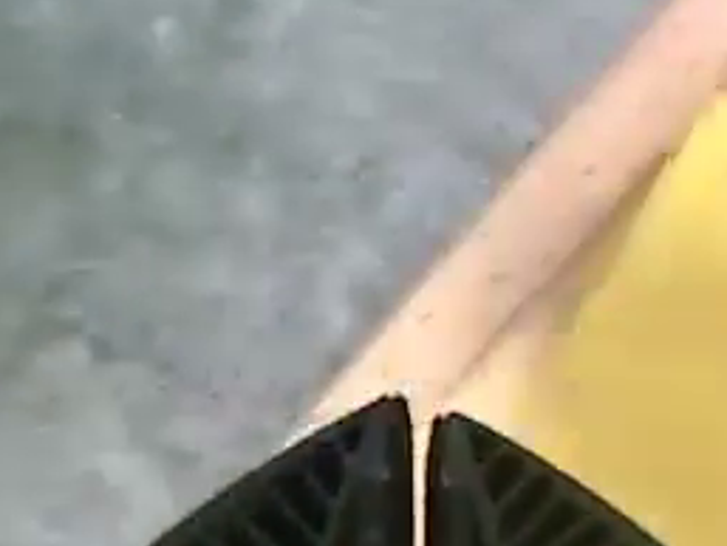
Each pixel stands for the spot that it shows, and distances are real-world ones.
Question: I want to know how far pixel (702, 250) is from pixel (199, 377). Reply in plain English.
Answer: Around 0.063 m, point to point.

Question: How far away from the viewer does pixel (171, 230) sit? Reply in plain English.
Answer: That's 0.154 m.

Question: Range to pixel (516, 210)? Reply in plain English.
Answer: That's 0.138 m.

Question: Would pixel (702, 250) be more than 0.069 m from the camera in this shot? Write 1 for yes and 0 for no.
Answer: 1

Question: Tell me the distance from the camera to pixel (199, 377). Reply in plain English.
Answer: Around 0.158 m.

